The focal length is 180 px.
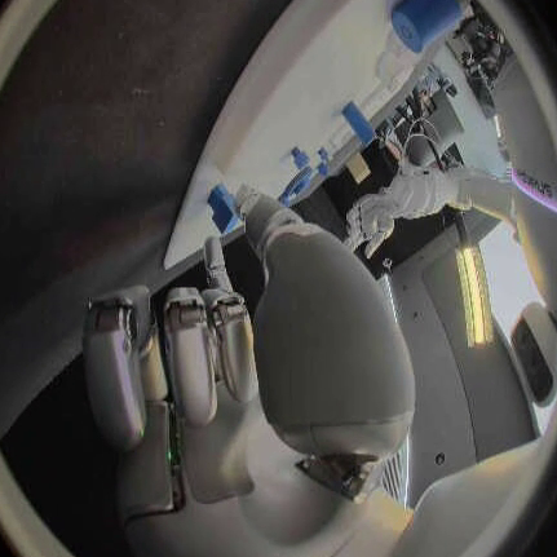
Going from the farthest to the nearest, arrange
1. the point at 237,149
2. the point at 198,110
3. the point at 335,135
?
1. the point at 335,135
2. the point at 237,149
3. the point at 198,110

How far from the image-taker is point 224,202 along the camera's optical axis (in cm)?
11.6

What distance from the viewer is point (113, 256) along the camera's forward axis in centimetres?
8.4

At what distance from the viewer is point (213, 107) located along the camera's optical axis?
0.068m

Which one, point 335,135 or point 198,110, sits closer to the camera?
point 198,110

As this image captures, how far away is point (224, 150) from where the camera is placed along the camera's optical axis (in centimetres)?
8.4

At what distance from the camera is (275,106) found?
74 millimetres

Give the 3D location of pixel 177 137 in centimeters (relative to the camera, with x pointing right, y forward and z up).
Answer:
(-4.9, 6.6, 5.6)

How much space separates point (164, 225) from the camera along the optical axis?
112 mm

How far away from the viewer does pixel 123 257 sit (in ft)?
0.311

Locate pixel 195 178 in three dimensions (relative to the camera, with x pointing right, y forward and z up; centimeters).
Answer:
(-5.3, 9.7, 5.2)

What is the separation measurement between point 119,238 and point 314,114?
154mm

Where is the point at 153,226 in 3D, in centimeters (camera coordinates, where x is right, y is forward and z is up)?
(-8.9, 10.2, 2.9)

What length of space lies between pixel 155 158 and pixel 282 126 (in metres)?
0.076

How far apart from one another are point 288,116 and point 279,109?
0.015 m

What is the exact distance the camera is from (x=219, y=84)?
2.31 inches

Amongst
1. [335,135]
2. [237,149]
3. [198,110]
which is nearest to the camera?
[198,110]

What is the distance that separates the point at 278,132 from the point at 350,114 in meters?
0.093

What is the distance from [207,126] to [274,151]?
5.4cm

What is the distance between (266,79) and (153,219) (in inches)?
3.87

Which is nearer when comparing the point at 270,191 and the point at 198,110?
the point at 198,110

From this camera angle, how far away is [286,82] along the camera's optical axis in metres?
0.063
